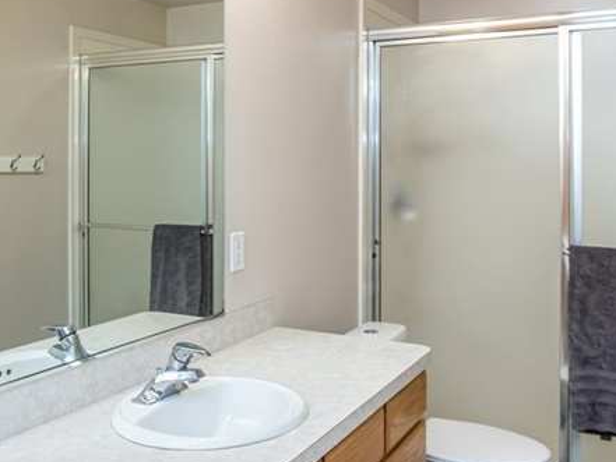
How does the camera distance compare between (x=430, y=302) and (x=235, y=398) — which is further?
(x=430, y=302)

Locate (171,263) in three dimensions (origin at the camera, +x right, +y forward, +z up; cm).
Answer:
(-37, 192, -9)

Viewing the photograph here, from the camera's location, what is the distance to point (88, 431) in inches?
56.2

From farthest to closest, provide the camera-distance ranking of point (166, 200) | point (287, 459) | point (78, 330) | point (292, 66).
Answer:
point (292, 66) > point (166, 200) > point (78, 330) > point (287, 459)

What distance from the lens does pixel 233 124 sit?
2162mm

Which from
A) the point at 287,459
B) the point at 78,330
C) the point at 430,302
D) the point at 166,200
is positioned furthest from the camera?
the point at 430,302

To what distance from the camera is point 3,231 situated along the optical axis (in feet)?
4.65

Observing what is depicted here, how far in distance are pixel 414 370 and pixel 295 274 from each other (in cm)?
72

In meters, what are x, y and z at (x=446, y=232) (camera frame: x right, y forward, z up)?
(0.57, 3.08, -0.01)

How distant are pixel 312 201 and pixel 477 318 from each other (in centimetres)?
88

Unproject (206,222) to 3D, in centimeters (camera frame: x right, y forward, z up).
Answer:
(-29, 204, 2)

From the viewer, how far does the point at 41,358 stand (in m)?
1.49

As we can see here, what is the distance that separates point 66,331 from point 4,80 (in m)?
0.54

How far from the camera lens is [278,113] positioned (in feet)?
8.01

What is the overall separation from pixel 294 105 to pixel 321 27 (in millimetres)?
396

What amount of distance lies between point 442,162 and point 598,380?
3.42 feet

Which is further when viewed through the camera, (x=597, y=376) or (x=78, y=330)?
(x=597, y=376)

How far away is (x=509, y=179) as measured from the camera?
2.97m

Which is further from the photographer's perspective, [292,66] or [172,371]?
[292,66]

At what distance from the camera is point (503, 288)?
9.79 ft

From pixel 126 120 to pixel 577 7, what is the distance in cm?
269

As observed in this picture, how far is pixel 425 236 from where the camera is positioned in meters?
3.11

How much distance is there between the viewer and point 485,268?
3.02 metres
